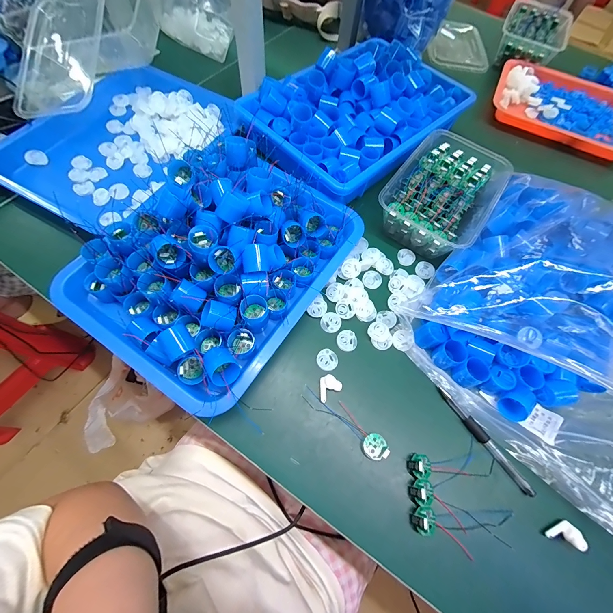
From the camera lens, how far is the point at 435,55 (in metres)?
0.67

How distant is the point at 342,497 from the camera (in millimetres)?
288

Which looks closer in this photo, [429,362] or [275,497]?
[429,362]

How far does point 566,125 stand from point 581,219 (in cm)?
32.0

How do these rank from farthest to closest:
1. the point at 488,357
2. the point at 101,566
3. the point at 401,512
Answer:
the point at 488,357 > the point at 401,512 > the point at 101,566

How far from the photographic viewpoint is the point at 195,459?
45.5cm

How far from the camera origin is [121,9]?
1.717 ft

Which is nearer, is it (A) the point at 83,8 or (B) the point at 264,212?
(B) the point at 264,212

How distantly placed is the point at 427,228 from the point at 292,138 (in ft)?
0.79

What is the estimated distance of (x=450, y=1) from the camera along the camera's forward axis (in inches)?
22.24

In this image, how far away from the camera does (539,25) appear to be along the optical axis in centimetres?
66.7

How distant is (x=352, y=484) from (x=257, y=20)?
1.986 feet

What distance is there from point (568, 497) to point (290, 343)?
1.092 ft

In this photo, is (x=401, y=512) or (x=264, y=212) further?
(x=264, y=212)

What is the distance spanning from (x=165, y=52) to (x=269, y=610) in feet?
3.25

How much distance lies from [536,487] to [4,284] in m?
1.17

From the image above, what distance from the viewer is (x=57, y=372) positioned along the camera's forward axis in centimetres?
92.6

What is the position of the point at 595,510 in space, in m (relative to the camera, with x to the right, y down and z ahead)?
(0.287, 0.203, 0.283)

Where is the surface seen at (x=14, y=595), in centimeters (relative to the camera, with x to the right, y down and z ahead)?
(-20.2, 19.9, 19.6)

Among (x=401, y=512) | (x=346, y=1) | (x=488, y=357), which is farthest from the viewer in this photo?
(x=346, y=1)

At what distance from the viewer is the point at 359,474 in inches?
11.73

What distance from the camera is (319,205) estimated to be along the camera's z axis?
39.9 cm

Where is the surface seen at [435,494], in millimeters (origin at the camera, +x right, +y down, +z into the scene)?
(133, 195, 294)
